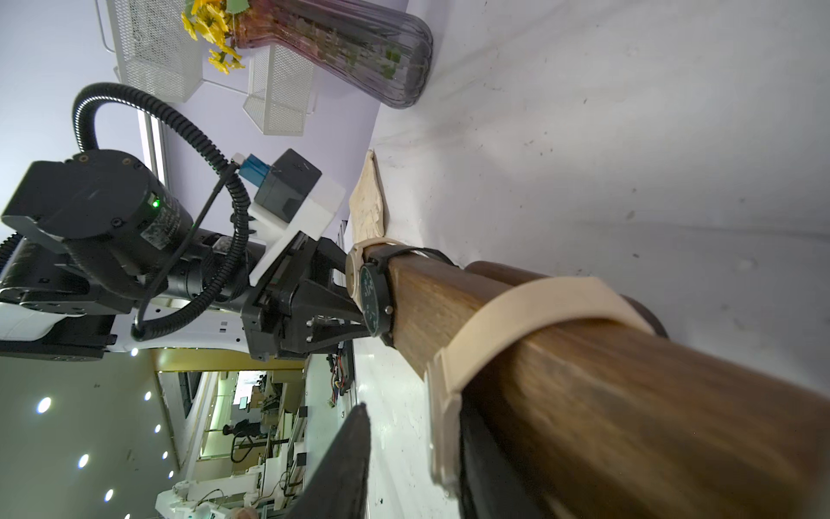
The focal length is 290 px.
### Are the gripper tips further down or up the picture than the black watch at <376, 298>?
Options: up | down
down

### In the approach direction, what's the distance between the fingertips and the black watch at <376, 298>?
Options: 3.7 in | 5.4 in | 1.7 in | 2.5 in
2.5 in

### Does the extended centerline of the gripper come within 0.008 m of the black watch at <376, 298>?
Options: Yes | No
No

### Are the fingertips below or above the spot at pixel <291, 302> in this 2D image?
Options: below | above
below

